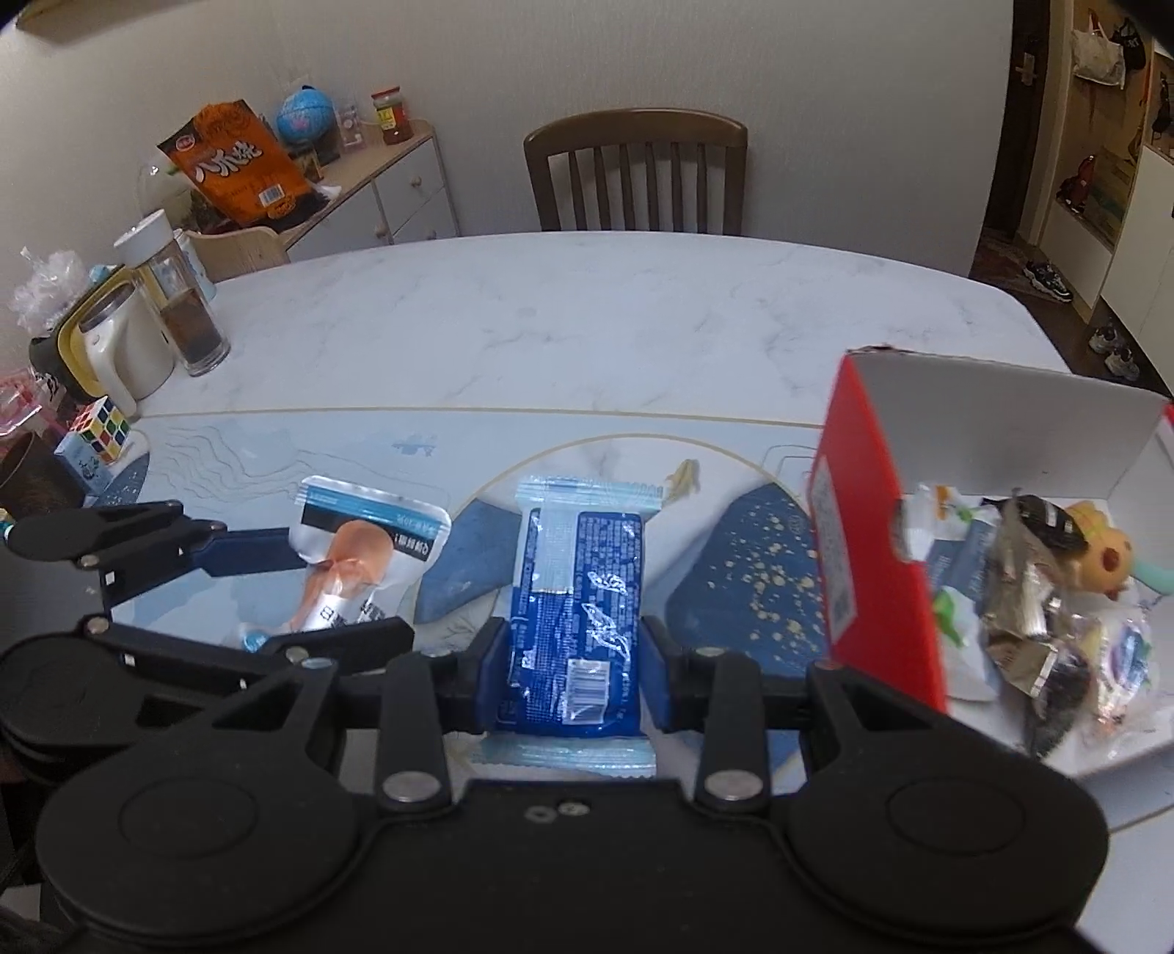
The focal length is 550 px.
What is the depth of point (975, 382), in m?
0.235
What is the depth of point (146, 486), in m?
0.415
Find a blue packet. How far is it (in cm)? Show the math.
Location: (572, 684)
Edge pixels: (511, 602), (638, 614)
Span in the image = √((638 − 511)² + (614 − 602)²) = 128 px
Real span ≈ 3.5 cm
Distance = focal length × real span / span in the image = 550 × 3.5 / 128 = 15.0 cm
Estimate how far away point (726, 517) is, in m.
0.319
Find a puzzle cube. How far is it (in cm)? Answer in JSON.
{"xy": [111, 425], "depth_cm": 44.9}
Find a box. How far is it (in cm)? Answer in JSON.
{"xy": [988, 428], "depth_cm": 25.5}
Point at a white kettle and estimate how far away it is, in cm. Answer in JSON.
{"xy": [128, 352], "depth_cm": 46.5}
